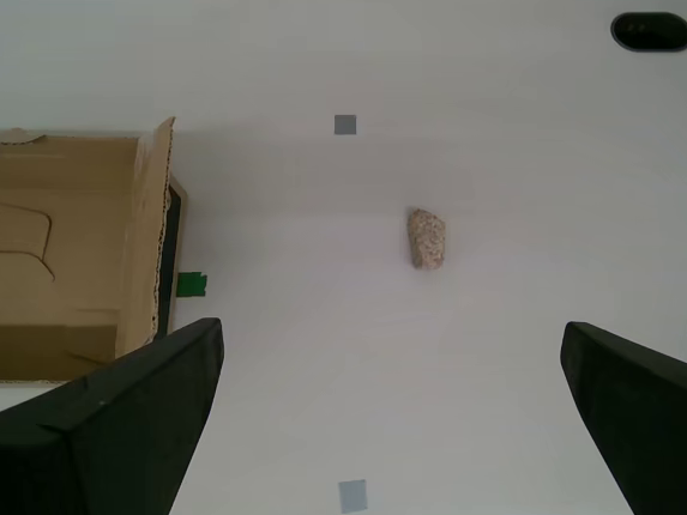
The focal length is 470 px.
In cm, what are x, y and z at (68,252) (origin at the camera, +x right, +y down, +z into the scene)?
(-27.9, -0.6, 47.6)

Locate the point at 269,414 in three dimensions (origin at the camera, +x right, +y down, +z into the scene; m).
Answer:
(-0.069, 0.148, 0.439)

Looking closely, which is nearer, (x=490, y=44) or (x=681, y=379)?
(x=681, y=379)

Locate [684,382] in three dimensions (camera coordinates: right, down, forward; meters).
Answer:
(0.054, 0.020, 0.073)

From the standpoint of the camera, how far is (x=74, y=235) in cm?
48.1

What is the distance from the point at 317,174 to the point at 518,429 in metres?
0.326

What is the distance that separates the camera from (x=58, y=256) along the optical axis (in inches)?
18.67

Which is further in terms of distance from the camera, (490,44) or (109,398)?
(490,44)

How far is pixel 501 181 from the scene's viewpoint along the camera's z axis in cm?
50.4

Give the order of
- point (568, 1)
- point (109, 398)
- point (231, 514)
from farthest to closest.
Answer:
point (568, 1), point (231, 514), point (109, 398)

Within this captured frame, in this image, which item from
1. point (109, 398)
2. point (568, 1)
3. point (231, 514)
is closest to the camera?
point (109, 398)

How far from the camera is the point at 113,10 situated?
573 mm

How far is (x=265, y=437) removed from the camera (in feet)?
1.419

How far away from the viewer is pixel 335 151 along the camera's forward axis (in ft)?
1.692

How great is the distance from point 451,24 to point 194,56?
1.027 ft

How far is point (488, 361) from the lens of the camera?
1.477 ft

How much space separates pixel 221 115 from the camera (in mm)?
529

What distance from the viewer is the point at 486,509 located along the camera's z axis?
0.413 meters

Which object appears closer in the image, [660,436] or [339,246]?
[660,436]

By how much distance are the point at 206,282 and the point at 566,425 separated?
376mm

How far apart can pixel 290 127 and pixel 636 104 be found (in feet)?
1.321

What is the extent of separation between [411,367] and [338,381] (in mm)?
72

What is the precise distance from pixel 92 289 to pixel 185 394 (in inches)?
17.14
